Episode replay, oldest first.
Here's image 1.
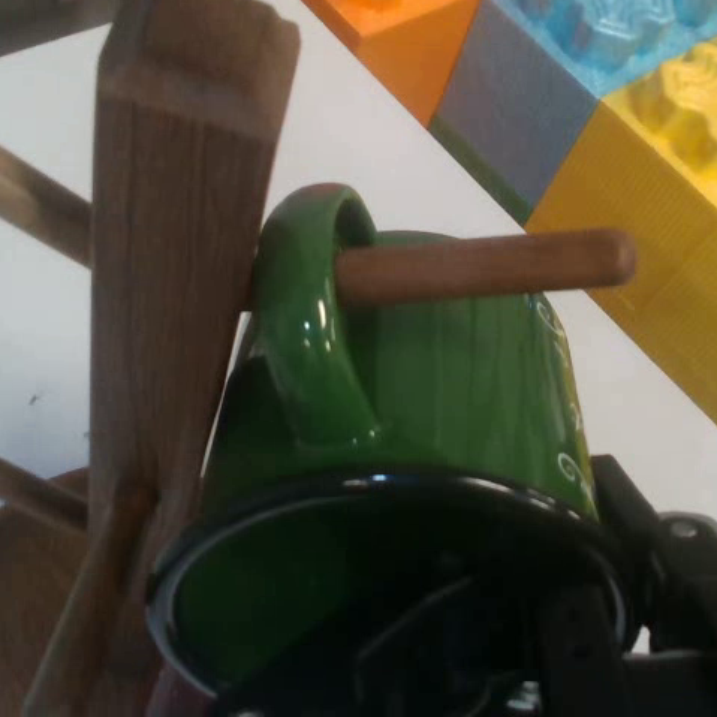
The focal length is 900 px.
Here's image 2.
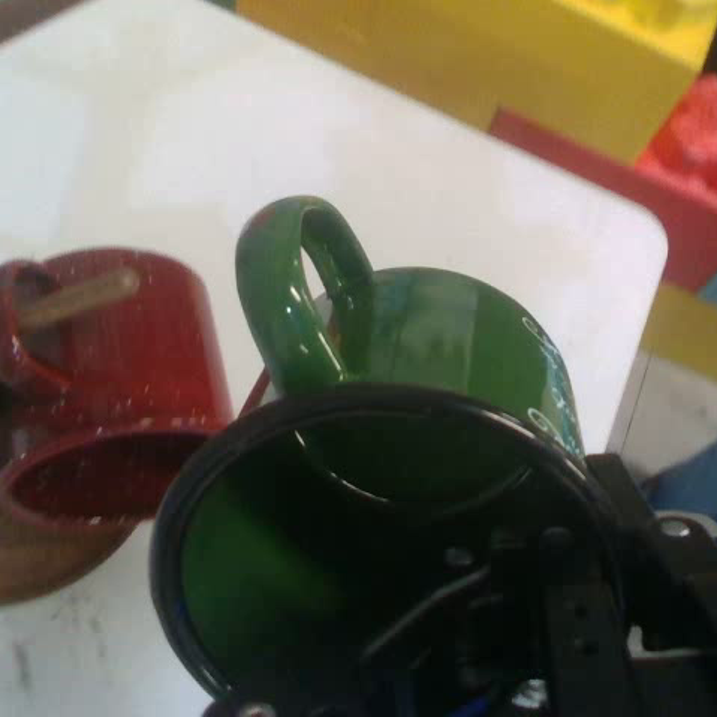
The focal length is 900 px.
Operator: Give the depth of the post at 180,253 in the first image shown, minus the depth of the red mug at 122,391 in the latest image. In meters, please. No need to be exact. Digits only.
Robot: -0.20
